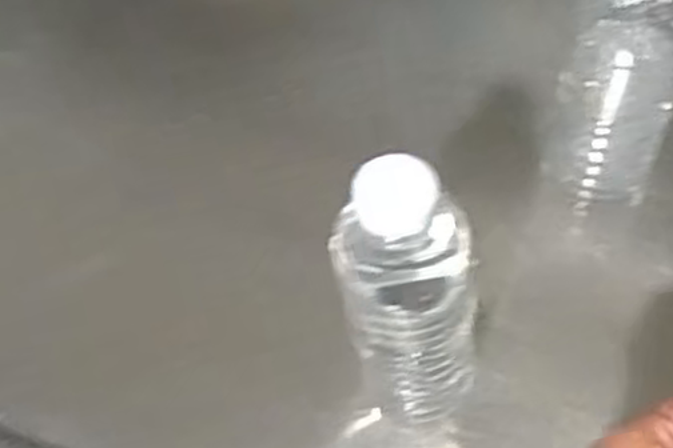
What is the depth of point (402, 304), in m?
0.44
